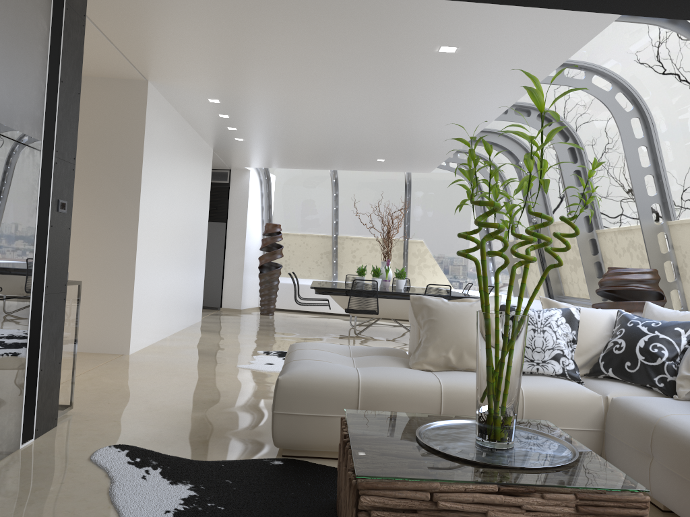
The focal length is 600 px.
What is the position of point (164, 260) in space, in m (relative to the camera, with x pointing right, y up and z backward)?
(-2.25, -0.02, -7.45)

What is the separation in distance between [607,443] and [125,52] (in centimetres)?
501

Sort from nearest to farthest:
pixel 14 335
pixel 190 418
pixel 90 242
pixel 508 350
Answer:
pixel 508 350 → pixel 14 335 → pixel 190 418 → pixel 90 242

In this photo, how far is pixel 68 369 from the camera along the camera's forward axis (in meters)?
3.86

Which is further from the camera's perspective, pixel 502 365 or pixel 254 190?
pixel 254 190

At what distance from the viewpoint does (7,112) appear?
9.28 ft

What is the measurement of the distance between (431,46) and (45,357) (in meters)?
3.62

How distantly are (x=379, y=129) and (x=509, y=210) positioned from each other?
577 centimetres

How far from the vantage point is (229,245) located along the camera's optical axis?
12231 mm

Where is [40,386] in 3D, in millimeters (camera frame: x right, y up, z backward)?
(-1714, -722, -3360)

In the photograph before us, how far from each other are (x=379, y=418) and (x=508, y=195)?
111cm

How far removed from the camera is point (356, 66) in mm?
5432

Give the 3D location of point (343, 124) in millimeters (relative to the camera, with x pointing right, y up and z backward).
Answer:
(-22, 1730, -7727)

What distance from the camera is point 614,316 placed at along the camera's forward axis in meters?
4.02

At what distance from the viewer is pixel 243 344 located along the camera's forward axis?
760 centimetres

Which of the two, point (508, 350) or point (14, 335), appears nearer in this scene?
point (508, 350)

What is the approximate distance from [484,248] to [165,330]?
6187 millimetres

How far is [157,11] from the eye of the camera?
4496mm

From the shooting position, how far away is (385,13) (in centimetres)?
427

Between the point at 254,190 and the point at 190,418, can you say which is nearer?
the point at 190,418

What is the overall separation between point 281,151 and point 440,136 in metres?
2.94

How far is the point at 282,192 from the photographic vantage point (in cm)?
1307

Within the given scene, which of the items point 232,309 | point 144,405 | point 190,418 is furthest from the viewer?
point 232,309
